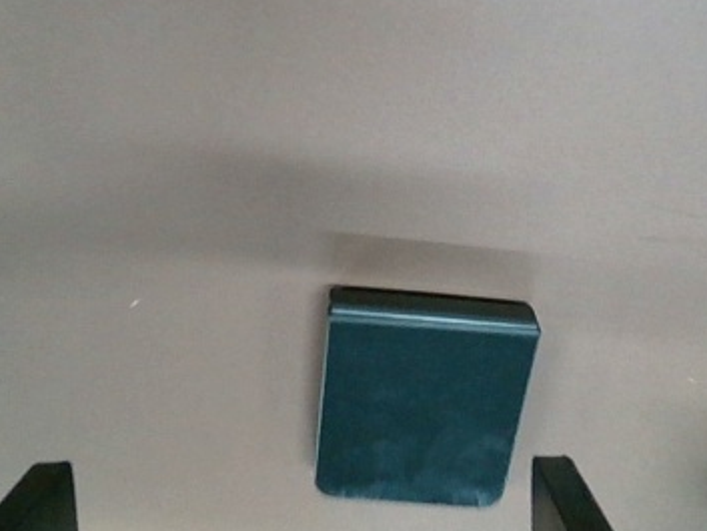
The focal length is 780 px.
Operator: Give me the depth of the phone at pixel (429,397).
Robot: 27.7 centimetres
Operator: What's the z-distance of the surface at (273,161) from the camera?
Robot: 24.7 centimetres
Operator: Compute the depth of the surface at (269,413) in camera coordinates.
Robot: 29.9 centimetres
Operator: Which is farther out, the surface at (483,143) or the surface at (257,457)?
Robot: the surface at (257,457)
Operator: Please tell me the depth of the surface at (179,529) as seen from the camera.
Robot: 33.0 centimetres
